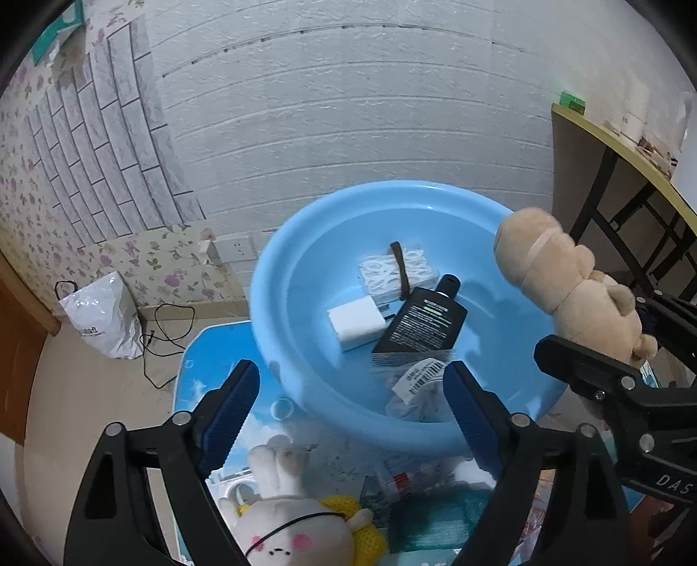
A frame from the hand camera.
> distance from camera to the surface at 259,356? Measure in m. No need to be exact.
0.25 metres
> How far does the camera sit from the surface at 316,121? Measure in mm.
452 millimetres
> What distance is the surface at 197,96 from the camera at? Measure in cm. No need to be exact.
36 centimetres
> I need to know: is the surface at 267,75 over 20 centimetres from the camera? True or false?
True
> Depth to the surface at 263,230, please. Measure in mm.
659 millimetres
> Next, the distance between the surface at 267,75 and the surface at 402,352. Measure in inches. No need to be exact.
20 inches
